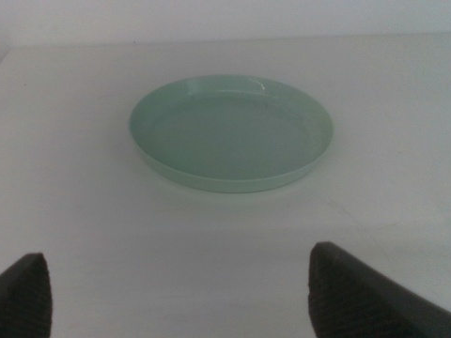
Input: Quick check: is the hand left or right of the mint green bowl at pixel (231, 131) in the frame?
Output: Left
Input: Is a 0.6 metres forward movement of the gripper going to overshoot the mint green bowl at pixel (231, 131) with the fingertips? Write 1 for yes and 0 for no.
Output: 1
